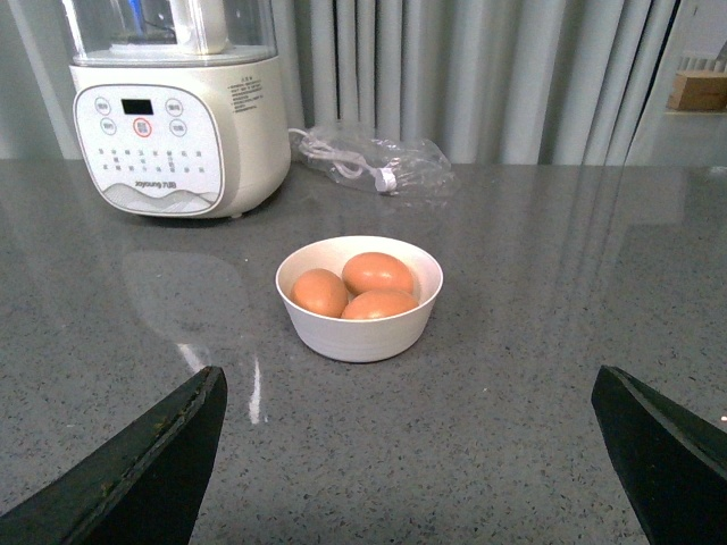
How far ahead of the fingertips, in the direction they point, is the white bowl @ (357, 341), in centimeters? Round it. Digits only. 16
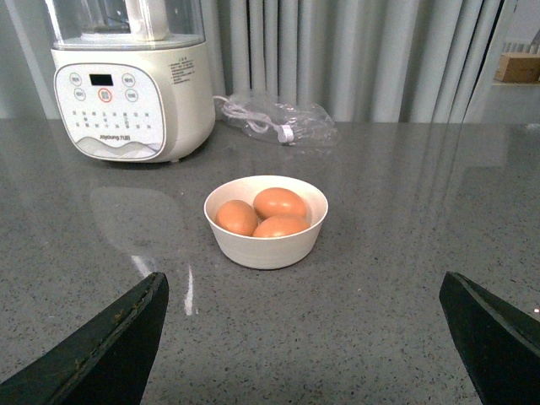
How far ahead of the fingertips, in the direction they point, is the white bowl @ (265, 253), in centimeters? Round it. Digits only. 16
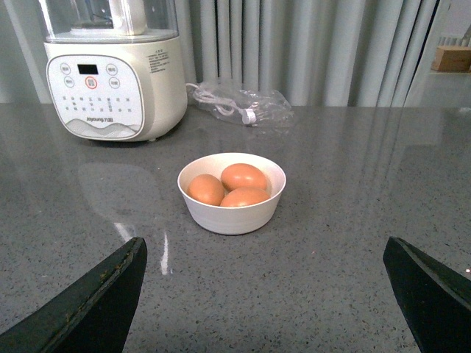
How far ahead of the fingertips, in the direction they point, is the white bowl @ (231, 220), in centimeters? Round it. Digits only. 16
